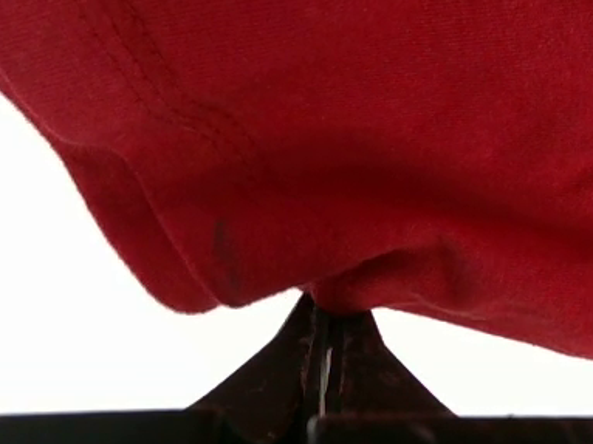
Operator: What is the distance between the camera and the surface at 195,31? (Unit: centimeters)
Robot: 9.8 cm
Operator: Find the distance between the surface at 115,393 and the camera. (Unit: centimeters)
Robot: 22.2 cm
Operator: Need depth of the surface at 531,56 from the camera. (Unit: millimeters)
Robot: 99 mm
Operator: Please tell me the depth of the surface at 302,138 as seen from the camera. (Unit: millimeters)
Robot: 113 mm
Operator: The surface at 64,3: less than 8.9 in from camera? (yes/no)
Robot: yes
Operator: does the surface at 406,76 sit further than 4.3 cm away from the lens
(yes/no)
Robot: yes
